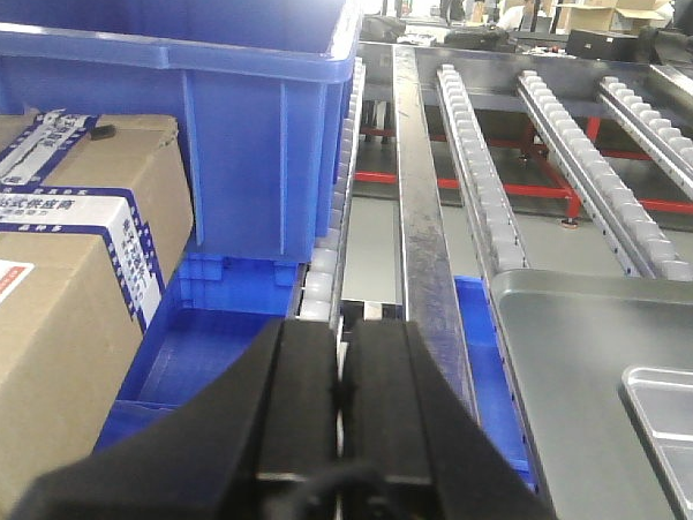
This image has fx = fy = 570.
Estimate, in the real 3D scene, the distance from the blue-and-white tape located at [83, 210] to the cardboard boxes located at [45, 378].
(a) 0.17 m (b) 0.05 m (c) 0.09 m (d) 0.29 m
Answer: (c)
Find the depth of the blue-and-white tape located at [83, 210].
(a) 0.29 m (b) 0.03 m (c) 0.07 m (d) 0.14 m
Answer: (a)
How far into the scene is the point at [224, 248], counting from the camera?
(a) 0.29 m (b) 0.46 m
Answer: (b)
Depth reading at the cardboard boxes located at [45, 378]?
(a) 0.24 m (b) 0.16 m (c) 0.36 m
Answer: (a)
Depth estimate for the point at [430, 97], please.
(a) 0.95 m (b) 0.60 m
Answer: (a)
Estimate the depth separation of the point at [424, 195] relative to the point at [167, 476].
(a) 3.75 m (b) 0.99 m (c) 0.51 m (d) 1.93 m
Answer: (c)
